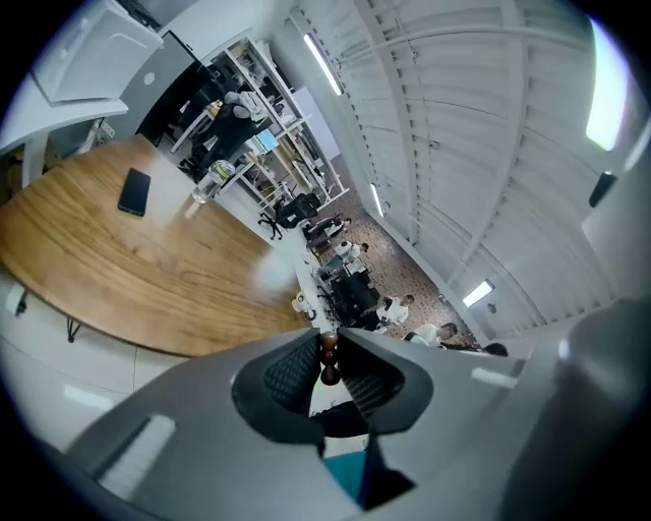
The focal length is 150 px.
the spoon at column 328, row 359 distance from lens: 3.8in
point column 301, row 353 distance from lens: 3.1in
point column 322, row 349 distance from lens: 3.8in
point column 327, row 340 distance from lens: 3.8in
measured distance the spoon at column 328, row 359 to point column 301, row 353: 1.1in
